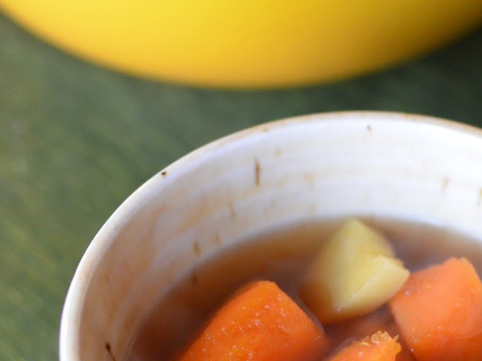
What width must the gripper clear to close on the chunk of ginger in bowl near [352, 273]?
2.2 centimetres.
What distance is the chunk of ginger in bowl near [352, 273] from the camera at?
33.1 centimetres.
